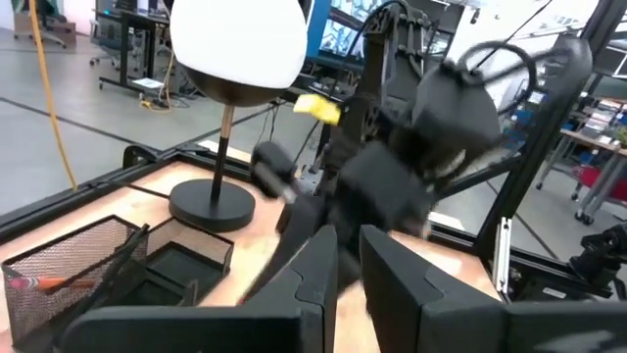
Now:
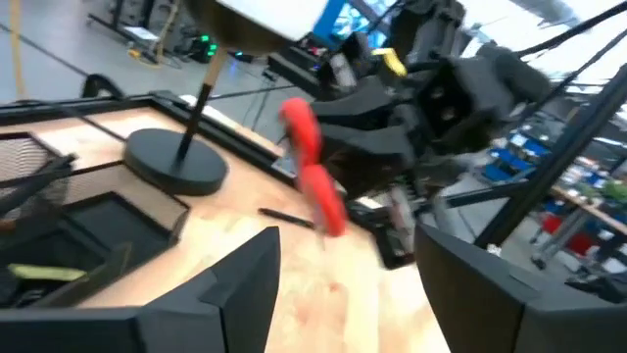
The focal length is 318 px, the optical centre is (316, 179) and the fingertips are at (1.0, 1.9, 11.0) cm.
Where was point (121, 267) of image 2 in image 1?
[193, 299]
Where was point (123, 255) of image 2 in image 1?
[194, 289]
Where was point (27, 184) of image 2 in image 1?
[122, 255]
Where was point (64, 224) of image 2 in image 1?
[148, 274]
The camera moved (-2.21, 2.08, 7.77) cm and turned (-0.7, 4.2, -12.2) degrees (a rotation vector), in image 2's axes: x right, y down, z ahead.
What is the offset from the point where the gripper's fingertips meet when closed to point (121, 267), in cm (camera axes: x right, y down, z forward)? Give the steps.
In image 1: (193, 299)
Lens distortion: small
Corrected for the turn = (193, 299) rotated by (0.7, -4.2, 12.2) degrees = (143, 267)
Shift in x = 143 - 121 = 22 px
Pixels from centre = 143 - 316 = -173 px
Depth = (focal length · move right - pixels from centre · move ahead) / shift = (318 · (-2.21) - (-173) · 7.77) / 22 = (-702.78 - (-1344.21)) / 22 = 641.43 / 22 = 29.2 cm
Right of the camera = (x - centre x) · depth / focal length = (121 - 316) · 29.2 / 318 = -17.9 cm
Down from the camera = (y - centre y) · depth / focal length = (267 - 179) · 29.2 / 318 = 8.1 cm
From the fingertips = (right, down, depth) - fingertips = (-17.9, 8.1, 29.2) - (1.0, 1.9, 11.0) = (-18.9, 6.2, 18.2) cm
Between the fingers? no
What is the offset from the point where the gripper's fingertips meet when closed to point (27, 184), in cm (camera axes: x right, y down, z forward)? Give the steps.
In image 1: (122, 255)
Lens distortion: small
Corrected for the turn = (122, 255) rotated by (0.7, -4.2, 12.2) degrees = (77, 207)
Shift in x = 77 - 27 = 50 px
Pixels from centre = 77 - 316 = -239 px
Depth = (focal length · move right - pixels from centre · move ahead) / shift = (318 · (-2.21) - (-239) · 7.77) / 50 = (-702.78 - (-1857.03)) / 50 = 1154.25 / 50 = 23.1 cm
Right of the camera ≈ -21.2 cm
Down from the camera ≈ 0.4 cm
From the fingertips = (right, down, depth) - fingertips = (-21.2, 0.4, 23.1) - (1.0, 1.9, 11.0) = (-22.2, -1.5, 12.1) cm
Between the fingers? no
